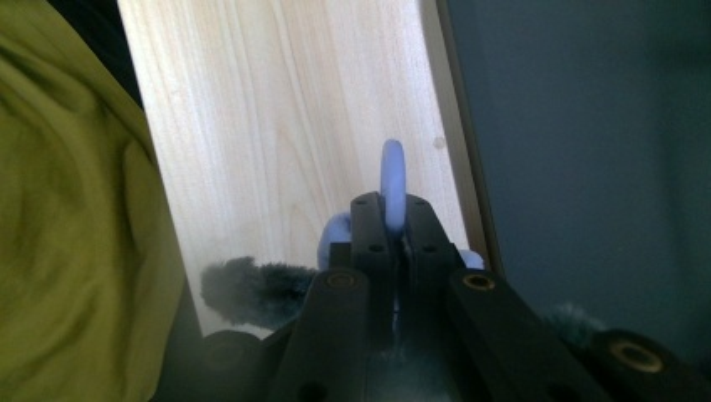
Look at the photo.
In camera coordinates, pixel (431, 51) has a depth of 17.8 centimetres.
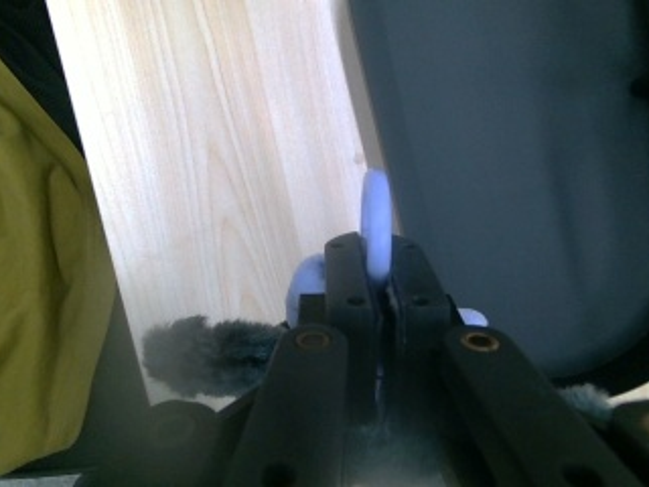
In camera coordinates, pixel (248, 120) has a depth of 24.3 centimetres.
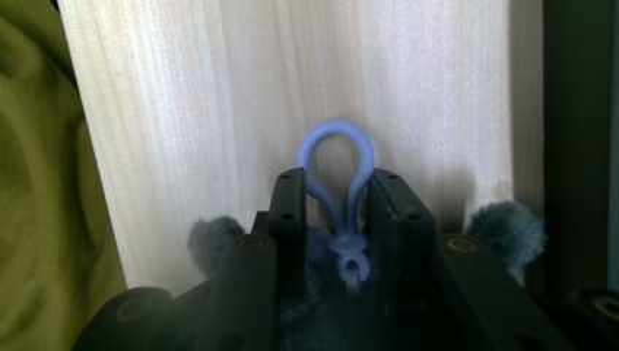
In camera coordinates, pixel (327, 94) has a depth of 10.8 centimetres.
